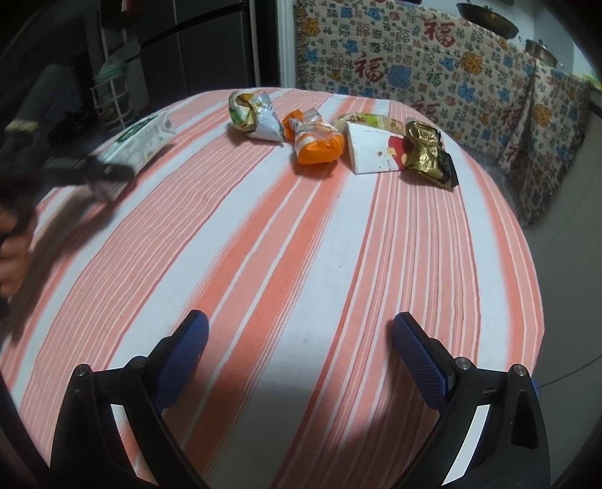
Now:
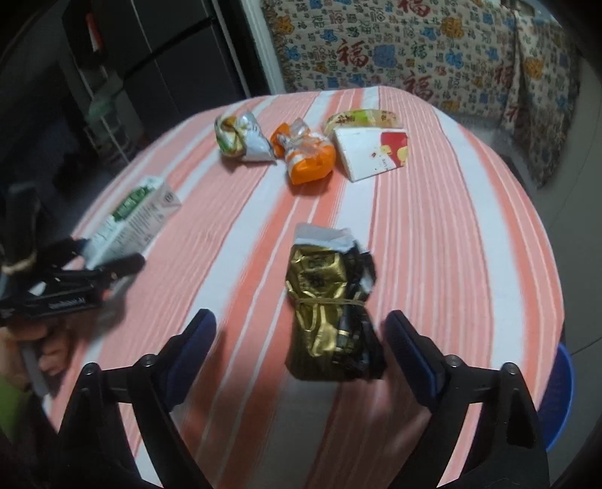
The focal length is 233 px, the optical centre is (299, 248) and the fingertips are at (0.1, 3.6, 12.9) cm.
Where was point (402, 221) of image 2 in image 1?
[399, 216]
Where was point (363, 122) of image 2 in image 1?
[373, 125]
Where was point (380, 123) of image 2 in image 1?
[389, 129]
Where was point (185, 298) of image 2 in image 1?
[169, 252]
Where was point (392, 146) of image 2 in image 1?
[398, 150]
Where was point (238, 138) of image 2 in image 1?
[251, 114]
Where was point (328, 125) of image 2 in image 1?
[338, 122]
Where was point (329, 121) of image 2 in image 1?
[340, 118]
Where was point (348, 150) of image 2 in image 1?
[357, 144]
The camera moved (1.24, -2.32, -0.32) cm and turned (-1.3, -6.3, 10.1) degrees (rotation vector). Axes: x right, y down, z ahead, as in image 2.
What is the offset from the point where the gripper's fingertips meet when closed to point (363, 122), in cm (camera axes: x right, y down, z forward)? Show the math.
Match in image 1: (373, 125)
Lens distortion: too large to triangulate
Estimated depth ≈ 22.6 cm
Right of the camera ≈ 7.2 cm
Down from the camera ≈ -14.1 cm
From the fingertips = (right, down, depth) - fingertips = (7.2, -14.1, 22.6) - (0.1, 3.6, 12.9) = (7.1, -17.7, 9.7) cm
Would the fingertips close on that exact spot? no
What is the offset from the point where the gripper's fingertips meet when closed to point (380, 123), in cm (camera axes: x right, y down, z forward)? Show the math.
Match in image 1: (389, 129)
Lens distortion: too large to triangulate
Estimated depth ≈ 21.7 cm
Right of the camera ≈ 8.9 cm
Down from the camera ≈ -13.7 cm
From the fingertips = (right, down, depth) - fingertips = (8.9, -13.7, 21.7) - (0.1, 3.6, 12.9) = (8.8, -17.3, 8.8) cm
Would the fingertips close on that exact spot? no
